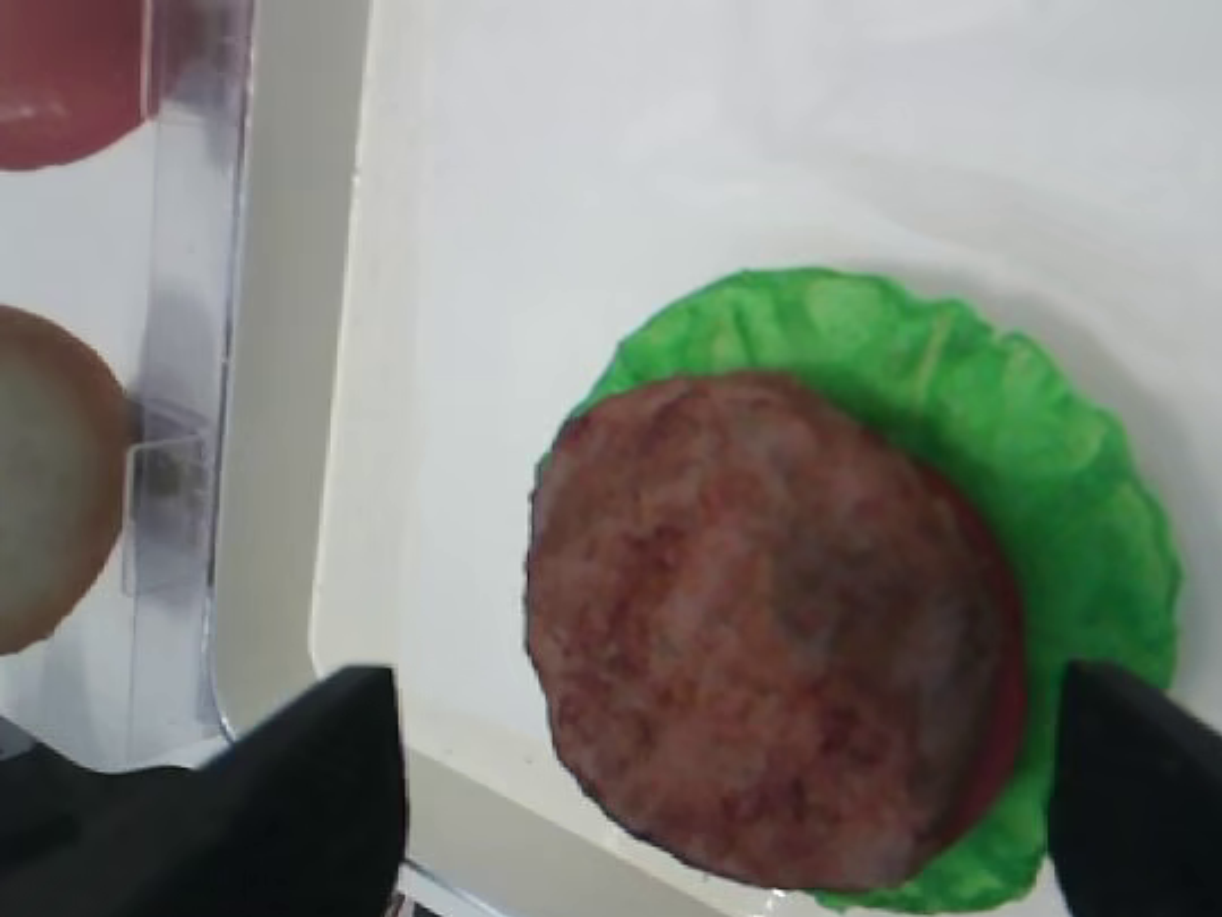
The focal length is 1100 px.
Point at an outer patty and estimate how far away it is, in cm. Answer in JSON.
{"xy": [766, 623], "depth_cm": 16.3}
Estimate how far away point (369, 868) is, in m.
0.110
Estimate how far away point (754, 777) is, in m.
0.169
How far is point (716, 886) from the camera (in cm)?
25.1
